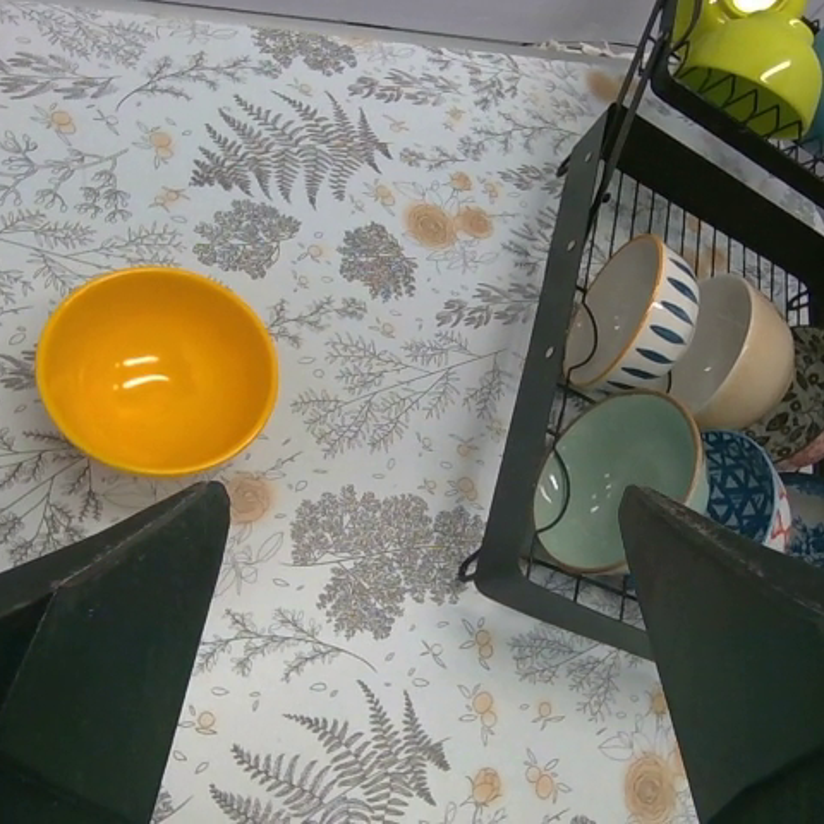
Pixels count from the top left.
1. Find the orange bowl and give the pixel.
(157, 368)
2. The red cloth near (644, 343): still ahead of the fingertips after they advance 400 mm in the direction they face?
Not visible
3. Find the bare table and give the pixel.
No bare table in view
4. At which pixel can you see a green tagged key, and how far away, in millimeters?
Not in this picture
